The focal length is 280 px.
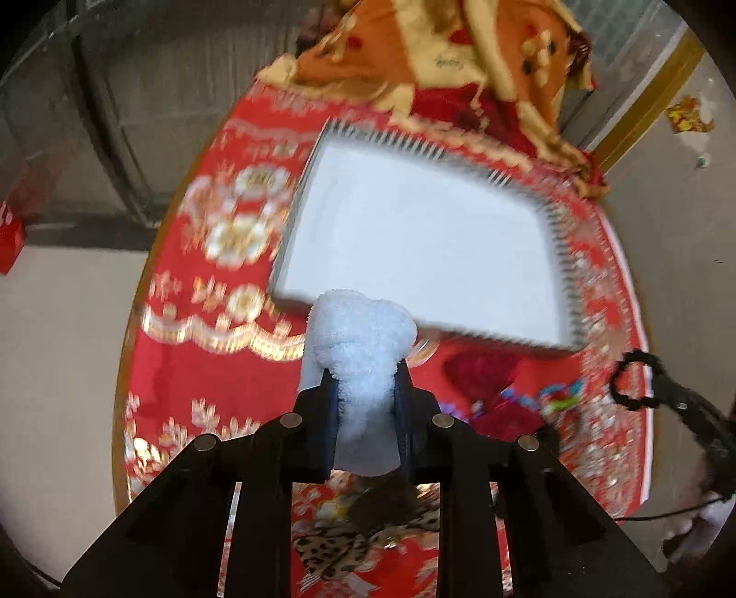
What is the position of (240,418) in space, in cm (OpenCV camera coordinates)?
(-9.5, 9.0, 19.0)

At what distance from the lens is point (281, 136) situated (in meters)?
0.308

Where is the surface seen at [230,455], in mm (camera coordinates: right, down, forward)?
(-39, 45, 67)

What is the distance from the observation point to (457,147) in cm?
38.0

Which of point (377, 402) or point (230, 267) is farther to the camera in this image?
point (230, 267)

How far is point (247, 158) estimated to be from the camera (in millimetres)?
280

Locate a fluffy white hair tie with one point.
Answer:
(360, 349)

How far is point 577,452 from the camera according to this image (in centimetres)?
23.7

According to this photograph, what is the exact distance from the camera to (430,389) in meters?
0.231

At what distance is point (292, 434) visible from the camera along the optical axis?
74mm

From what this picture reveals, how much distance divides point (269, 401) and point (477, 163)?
35.3cm

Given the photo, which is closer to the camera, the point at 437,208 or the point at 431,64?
the point at 437,208

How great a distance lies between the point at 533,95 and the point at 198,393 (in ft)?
2.412

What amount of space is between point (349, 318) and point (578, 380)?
325mm

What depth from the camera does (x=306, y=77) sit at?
0.351 meters

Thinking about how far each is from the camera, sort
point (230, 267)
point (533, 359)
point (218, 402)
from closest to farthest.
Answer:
1. point (218, 402)
2. point (230, 267)
3. point (533, 359)

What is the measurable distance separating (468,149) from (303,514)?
0.509m

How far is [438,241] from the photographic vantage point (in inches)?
11.40
